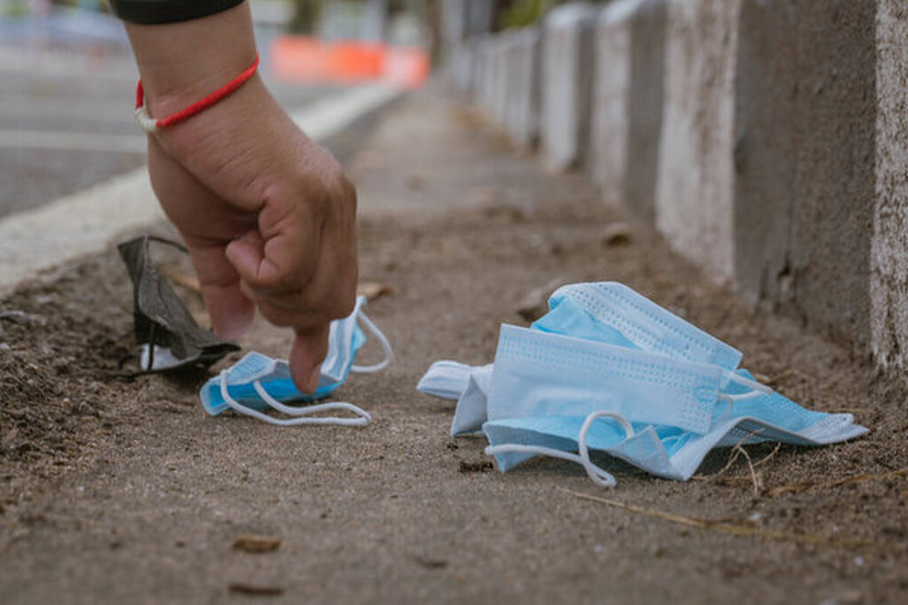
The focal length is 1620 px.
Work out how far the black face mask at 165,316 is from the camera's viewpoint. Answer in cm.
~95.8 cm
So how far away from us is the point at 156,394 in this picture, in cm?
~93.1 cm
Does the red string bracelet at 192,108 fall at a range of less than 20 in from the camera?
No
